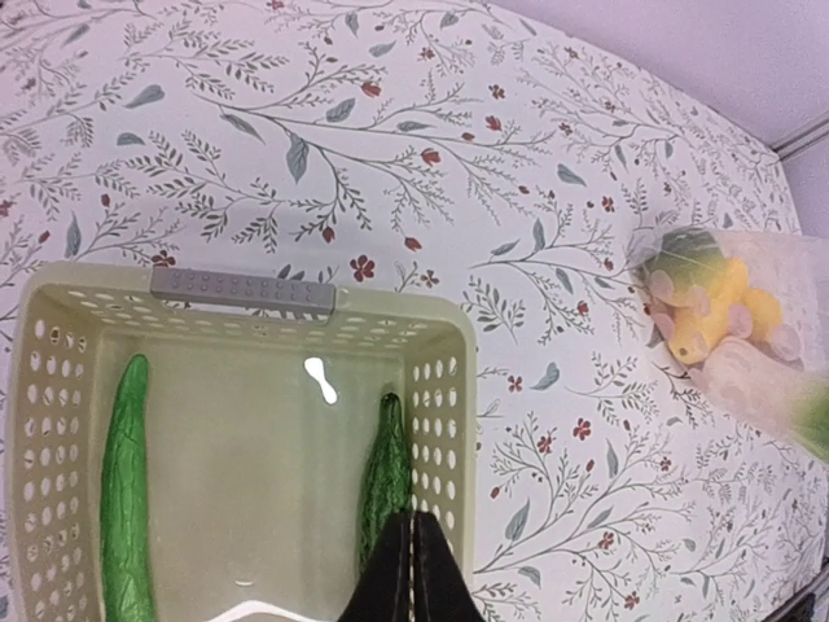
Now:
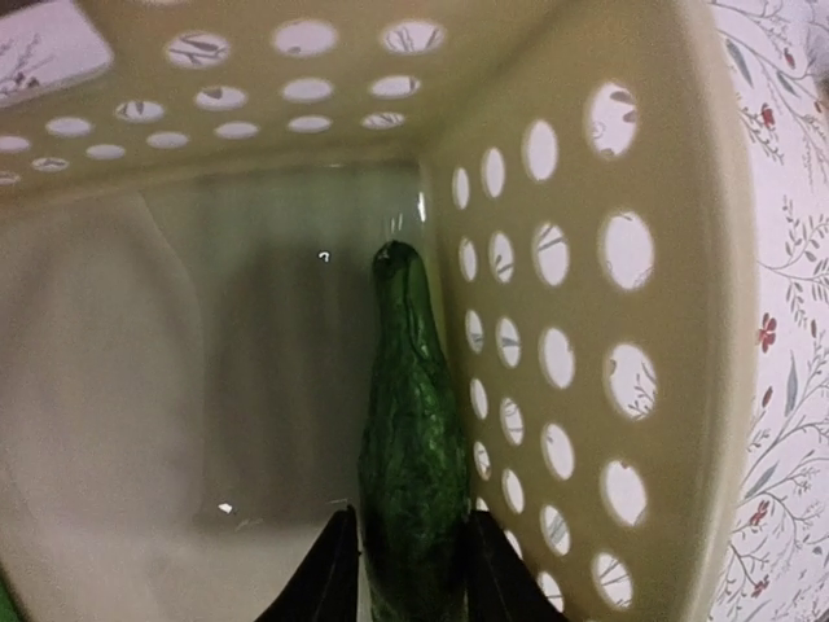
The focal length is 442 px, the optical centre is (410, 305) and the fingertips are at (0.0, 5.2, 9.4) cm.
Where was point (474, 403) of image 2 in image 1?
[413, 453]
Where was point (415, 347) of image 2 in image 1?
[393, 433]
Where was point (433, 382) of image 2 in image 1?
[398, 445]
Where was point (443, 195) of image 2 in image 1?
[409, 374]
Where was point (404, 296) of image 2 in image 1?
[391, 413]
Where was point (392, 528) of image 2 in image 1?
[375, 500]
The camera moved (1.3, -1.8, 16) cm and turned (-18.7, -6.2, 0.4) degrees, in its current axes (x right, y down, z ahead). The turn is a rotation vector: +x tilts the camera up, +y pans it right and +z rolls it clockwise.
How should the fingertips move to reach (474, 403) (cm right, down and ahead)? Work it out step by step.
Same point in image 1: (413, 453)
Lens distortion: too large to triangulate
Estimated depth ≈ 10.0 cm
Right of the camera = (x - centre x) × depth / focal length = (474 - 410) × 10.0 / 442 = 1.4 cm
Down from the camera = (y - centre y) × depth / focal length = (403 - 305) × 10.0 / 442 = 2.2 cm
Offset = (right, down, depth) - fingertips = (1.4, 2.2, 10.0) - (0.0, 5.2, 9.4) = (1.4, -3.0, 0.6) cm
Is that point where the fingertips would close? no
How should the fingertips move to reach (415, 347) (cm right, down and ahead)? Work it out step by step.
Same point in image 1: (393, 433)
Lens distortion: too large to triangulate
Estimated depth ≈ 8.6 cm
Right of the camera = (x - centre x) × depth / focal length = (415 - 410) × 8.6 / 442 = 0.1 cm
Down from the camera = (y - centre y) × depth / focal length = (347 - 305) × 8.6 / 442 = 0.8 cm
Offset = (right, down, depth) - fingertips = (0.1, 0.8, 8.6) - (0.0, 5.2, 9.4) = (0.1, -4.4, -0.8) cm
Is that point where the fingertips would close? no
